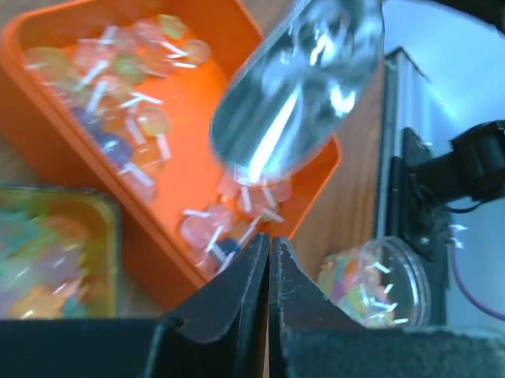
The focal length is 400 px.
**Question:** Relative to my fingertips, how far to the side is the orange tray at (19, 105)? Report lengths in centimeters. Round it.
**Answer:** Left by 12 cm.

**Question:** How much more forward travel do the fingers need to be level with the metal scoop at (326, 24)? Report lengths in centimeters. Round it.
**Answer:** About 10 cm.

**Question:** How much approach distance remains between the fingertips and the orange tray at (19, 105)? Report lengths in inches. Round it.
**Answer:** About 3 in.

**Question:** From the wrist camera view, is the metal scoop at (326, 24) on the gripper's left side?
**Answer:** No.

